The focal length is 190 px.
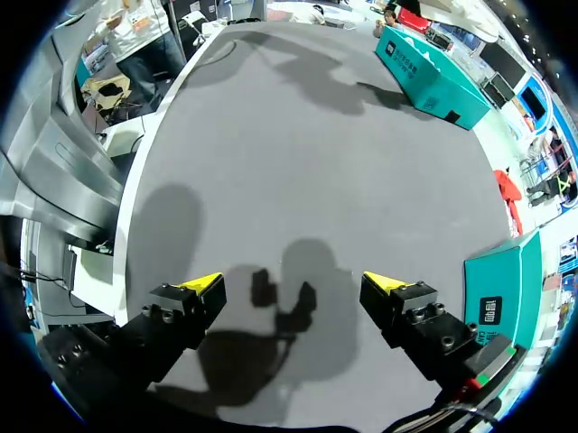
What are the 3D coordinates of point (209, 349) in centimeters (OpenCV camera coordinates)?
(-11.2, 19.4, 19.1)

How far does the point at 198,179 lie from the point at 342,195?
226 mm

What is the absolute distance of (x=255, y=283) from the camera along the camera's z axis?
23.0cm

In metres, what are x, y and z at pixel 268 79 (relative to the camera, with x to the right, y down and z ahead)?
(-0.052, -0.298, 0.370)

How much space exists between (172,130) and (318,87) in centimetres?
32.8

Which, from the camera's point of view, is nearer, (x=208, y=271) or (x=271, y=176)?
(x=208, y=271)

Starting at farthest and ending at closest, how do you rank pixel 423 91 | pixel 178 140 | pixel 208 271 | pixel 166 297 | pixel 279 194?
pixel 423 91
pixel 178 140
pixel 279 194
pixel 208 271
pixel 166 297

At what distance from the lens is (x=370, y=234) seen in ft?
0.864

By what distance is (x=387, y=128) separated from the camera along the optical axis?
0.343 meters

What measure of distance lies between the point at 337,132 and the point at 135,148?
736 mm

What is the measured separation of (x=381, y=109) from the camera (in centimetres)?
36.4

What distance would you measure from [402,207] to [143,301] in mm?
445

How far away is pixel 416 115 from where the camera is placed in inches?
14.91

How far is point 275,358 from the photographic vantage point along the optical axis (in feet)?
0.642

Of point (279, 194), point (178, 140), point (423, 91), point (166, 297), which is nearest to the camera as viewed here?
point (166, 297)

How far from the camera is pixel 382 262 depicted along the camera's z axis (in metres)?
0.250

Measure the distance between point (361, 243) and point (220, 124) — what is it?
0.313 meters

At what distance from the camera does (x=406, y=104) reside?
390mm

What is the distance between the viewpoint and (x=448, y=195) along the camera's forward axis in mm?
302

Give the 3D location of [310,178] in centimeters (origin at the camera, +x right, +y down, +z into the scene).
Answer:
(2.9, -4.6, 28.7)

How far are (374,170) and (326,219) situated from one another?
0.127m

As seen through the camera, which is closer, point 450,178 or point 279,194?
point 279,194

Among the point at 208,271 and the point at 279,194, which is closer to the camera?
the point at 208,271
